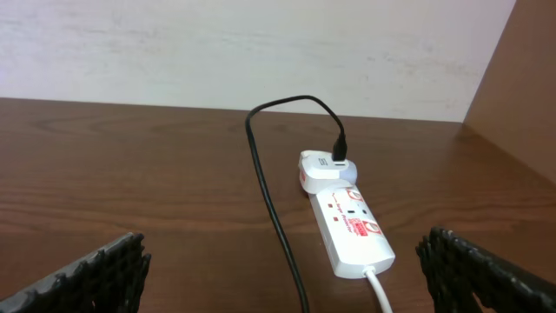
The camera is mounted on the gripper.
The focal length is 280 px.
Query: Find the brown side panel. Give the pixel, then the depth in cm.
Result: (512,104), 55.7 cm
